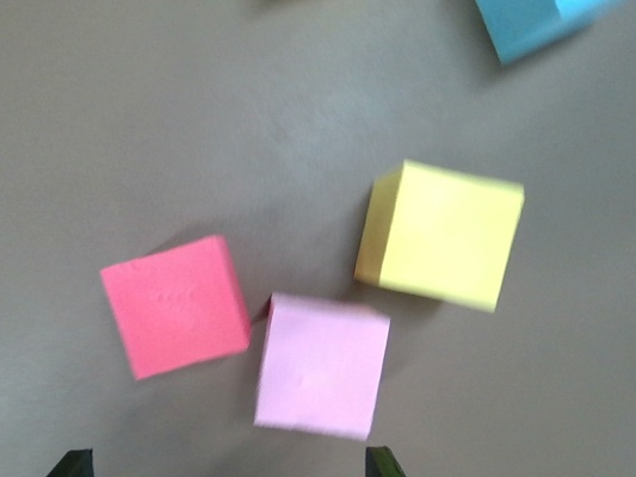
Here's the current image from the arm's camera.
- Putting the pink block at [177, 301] and the yellow cube at [439, 227] in a lunchbox without changing their sideways order in the image, on which side does the yellow cube at [439, 227] end up: left or right?
1) right
2) left
- 1
- Is the yellow cube at [439, 227]'s pixel x-coordinate less than half the image width?
1) yes
2) no
- 2
- In a copy of this image mirrored top-to-bottom, is the light blue block at [522, 26] to the left or right of the pink block at [177, 301]?
1) right
2) left
- 1
- Scrolling through this picture from its lower end, which of the pink block at [177, 301] or the yellow cube at [439, 227] do you come across first?
1) the pink block
2) the yellow cube
- 1
- If the light blue block at [522, 26] were reflected across the gripper in the camera view, which side of the gripper would it end up on, left or right?
1) left
2) right
- 1
